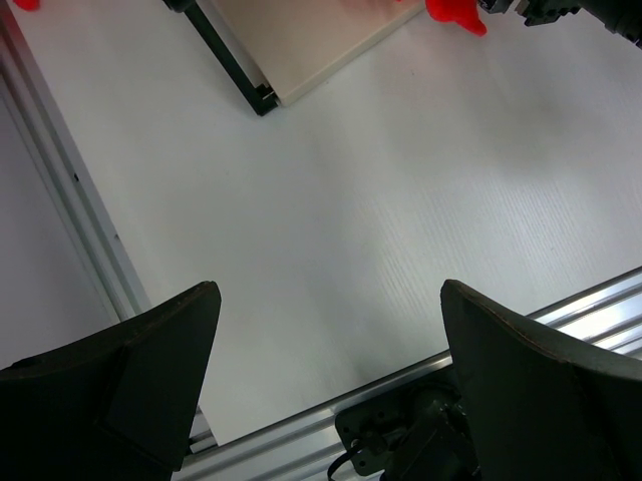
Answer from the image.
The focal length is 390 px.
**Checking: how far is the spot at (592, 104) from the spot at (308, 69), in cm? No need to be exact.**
28

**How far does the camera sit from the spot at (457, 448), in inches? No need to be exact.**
11

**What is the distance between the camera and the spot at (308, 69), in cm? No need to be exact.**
37

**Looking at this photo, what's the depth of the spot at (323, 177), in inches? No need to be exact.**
16

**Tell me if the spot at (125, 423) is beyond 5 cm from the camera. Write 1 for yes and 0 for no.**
1

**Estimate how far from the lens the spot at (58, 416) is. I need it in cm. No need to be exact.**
6

